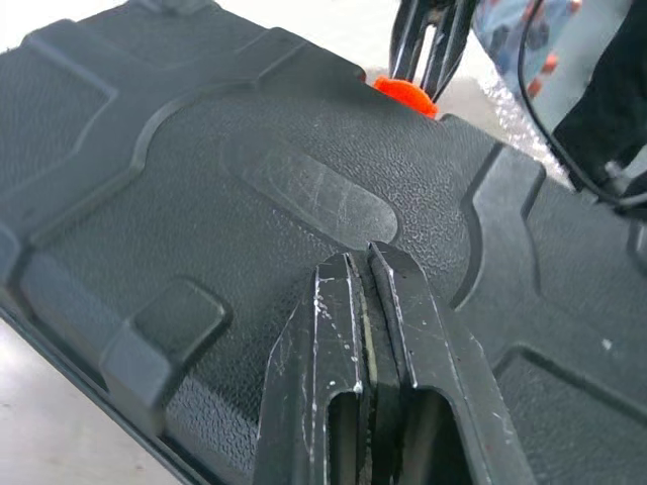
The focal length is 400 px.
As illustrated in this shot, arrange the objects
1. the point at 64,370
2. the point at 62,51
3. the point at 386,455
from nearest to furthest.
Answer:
the point at 386,455 → the point at 64,370 → the point at 62,51

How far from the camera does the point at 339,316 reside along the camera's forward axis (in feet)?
0.21

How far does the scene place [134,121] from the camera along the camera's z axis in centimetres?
13.0

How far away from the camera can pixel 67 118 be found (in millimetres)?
128

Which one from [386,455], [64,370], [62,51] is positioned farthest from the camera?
[62,51]

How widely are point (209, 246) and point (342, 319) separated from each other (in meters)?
0.06

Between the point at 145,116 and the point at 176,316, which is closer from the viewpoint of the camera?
the point at 176,316

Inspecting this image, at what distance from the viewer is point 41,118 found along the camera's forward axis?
5.01 inches

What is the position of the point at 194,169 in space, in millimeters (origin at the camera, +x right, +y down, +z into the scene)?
(-39, -23, 122)

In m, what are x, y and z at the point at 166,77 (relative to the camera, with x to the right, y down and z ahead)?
(-0.057, -0.060, 0.144)

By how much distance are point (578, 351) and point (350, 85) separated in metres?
0.12

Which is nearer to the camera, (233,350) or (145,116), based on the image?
(233,350)

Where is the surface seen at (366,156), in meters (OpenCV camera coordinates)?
(0.015, -0.029, 0.133)

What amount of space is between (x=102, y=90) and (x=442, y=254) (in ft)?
0.41

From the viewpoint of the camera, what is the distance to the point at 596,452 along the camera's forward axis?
0.299 feet

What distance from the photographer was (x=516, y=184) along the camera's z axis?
5.16 inches

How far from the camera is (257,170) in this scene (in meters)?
0.12

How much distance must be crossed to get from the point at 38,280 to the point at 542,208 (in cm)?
14.8

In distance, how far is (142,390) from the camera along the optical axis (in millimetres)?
90

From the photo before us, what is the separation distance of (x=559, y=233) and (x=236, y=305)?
10.0 cm

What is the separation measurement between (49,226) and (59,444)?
7.5 cm

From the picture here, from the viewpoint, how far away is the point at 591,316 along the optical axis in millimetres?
110

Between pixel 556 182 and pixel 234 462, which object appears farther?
pixel 556 182
